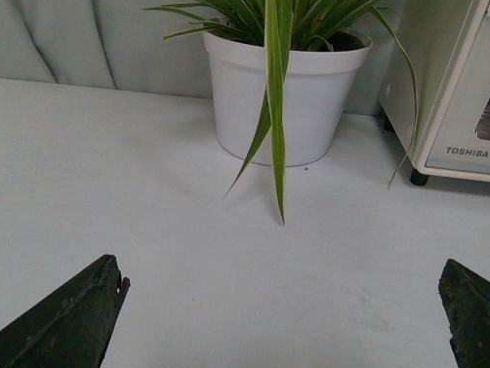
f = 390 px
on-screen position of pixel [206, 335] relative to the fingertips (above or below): below
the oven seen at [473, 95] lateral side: right
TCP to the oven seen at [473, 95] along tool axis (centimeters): 25.8
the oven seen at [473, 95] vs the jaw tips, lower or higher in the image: higher
